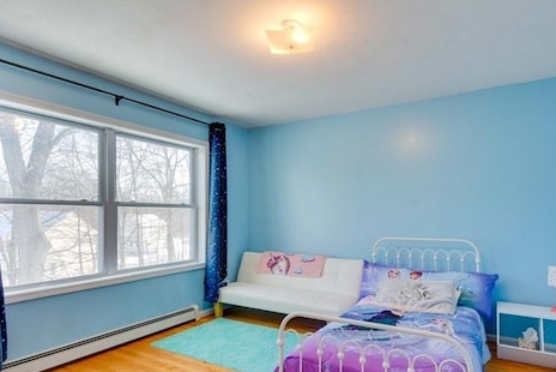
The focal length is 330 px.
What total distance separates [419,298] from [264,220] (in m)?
2.51

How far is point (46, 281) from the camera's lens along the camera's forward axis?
9.59 feet

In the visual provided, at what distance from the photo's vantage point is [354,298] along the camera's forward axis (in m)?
3.43

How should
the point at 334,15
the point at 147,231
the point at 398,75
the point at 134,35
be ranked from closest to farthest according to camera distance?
the point at 334,15 < the point at 134,35 < the point at 398,75 < the point at 147,231

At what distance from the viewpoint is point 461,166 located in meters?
3.23

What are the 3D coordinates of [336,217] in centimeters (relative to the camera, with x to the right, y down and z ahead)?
(75, 41, 404)

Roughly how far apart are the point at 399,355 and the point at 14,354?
2.80 meters

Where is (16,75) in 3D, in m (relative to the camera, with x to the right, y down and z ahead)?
(-1.94, -0.81, 2.76)

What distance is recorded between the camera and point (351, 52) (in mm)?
2561

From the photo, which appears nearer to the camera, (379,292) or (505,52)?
(505,52)

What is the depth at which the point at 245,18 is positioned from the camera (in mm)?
2199

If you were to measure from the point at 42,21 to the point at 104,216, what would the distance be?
5.49 feet

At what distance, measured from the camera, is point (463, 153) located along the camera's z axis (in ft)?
10.6

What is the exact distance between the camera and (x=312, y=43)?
241 cm

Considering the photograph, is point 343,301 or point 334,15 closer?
point 334,15

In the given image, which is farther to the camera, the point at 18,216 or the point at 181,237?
the point at 181,237

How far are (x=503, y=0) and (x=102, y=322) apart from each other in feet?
13.0

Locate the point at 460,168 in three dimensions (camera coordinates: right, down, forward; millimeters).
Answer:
(1895, -175, 3235)

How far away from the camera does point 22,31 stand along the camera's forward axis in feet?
8.26

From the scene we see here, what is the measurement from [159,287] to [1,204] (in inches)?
61.2

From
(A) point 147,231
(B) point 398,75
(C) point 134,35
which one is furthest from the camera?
(A) point 147,231

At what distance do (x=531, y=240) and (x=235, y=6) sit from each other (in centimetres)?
313

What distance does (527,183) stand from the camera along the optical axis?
9.41 ft
